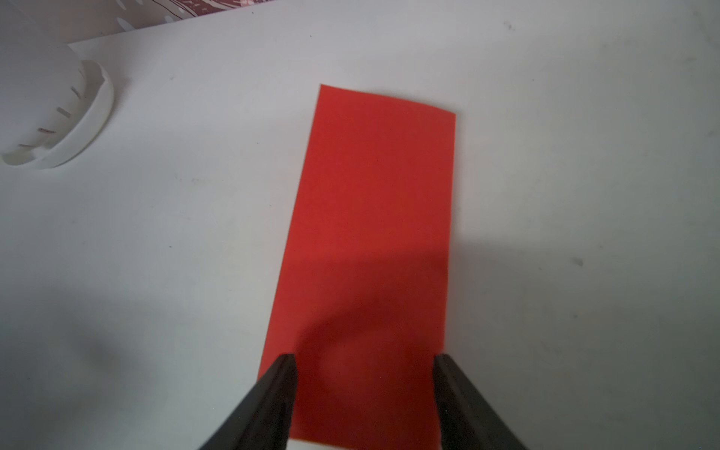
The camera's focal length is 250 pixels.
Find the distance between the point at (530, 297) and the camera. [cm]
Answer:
around 11.0cm
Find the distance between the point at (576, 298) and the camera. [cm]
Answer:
around 10.6cm
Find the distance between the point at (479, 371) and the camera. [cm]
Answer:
around 10.5cm
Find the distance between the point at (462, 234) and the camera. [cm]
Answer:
around 12.6cm
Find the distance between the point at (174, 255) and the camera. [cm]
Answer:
around 16.6cm
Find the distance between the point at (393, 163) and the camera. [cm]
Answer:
around 12.7cm
